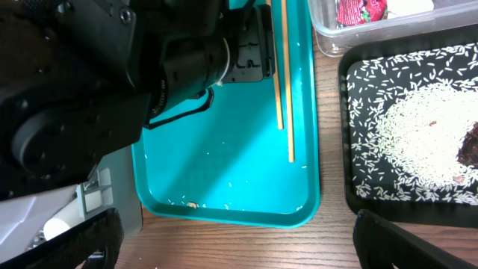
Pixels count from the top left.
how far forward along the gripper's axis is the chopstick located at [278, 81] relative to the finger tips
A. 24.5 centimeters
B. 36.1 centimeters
A

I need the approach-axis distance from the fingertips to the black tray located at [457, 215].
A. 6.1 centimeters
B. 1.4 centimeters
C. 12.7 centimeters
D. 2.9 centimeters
C

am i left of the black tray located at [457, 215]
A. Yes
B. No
A

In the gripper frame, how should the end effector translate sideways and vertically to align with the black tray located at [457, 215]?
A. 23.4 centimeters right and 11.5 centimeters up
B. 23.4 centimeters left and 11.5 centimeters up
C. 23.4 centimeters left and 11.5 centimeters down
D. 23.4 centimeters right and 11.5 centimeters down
D

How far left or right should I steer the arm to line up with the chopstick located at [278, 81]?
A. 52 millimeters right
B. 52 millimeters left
A

